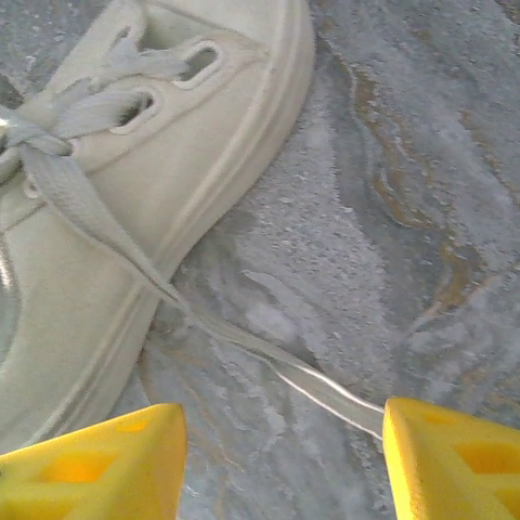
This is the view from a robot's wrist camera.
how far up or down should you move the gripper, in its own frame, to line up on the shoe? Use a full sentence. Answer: According to the wrist camera, the shoe sits relative to the claw's center line at 5.8 cm up.
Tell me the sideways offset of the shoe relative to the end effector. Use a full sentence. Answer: The lateral shift required before the jaws line up with the shoe is 3.9 cm to the left.
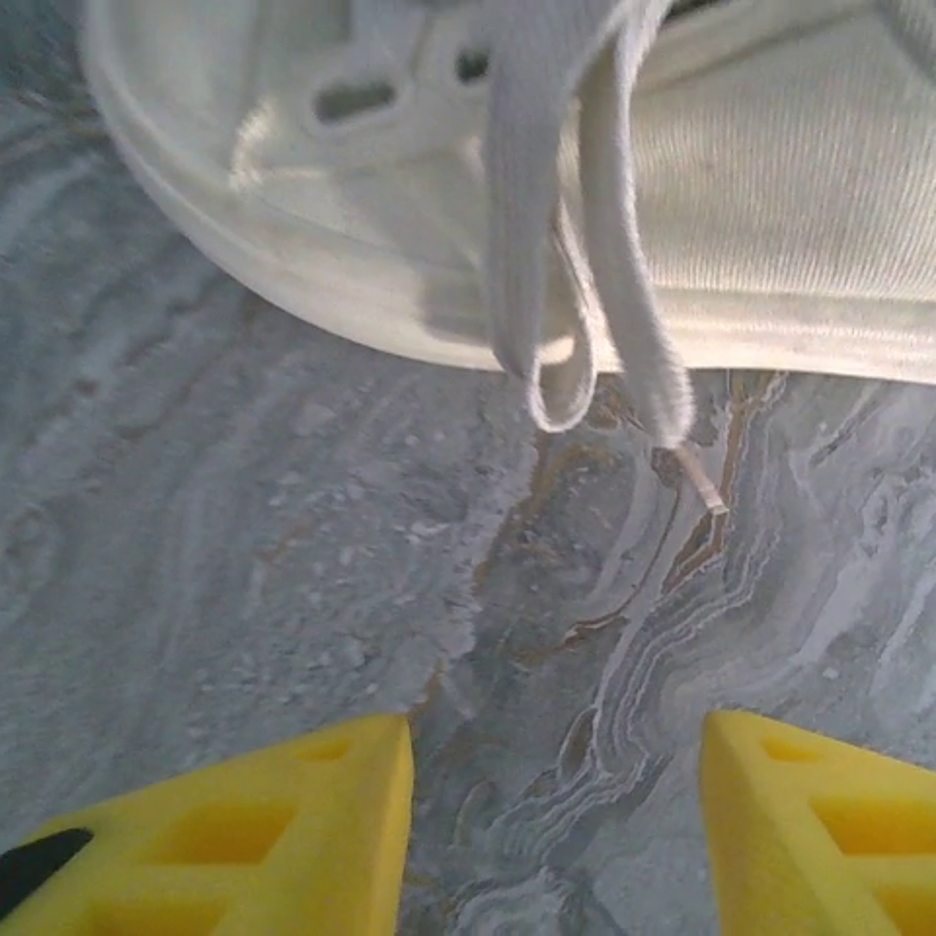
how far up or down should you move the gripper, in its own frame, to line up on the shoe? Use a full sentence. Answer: According to the wrist camera, the shoe sits relative to the claw's center line at 6.1 cm up.
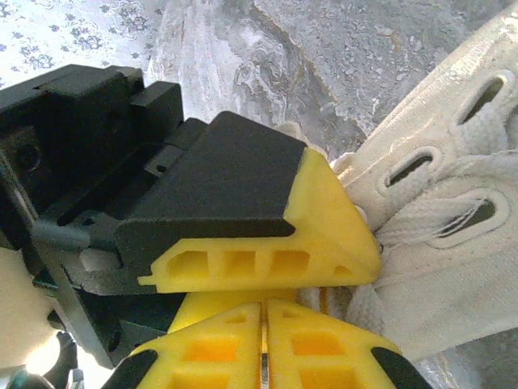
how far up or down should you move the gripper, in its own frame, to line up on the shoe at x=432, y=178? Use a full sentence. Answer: According to the wrist camera, the shoe at x=432, y=178 sits relative to the claw's center line at 3.6 cm up.
